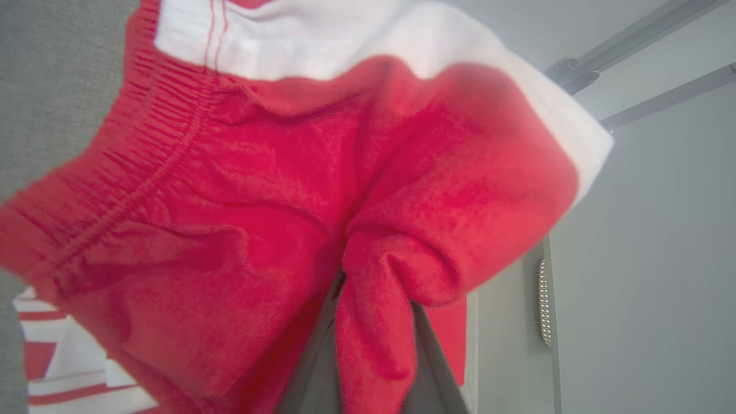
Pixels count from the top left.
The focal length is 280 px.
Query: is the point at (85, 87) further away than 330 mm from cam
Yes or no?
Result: No
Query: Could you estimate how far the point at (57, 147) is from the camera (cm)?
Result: ~12.7 cm
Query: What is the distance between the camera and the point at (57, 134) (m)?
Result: ~0.128 m
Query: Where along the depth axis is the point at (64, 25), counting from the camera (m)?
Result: ~0.140 m
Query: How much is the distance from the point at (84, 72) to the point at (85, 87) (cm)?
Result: ~0.9 cm
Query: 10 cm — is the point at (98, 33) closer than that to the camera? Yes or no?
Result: No
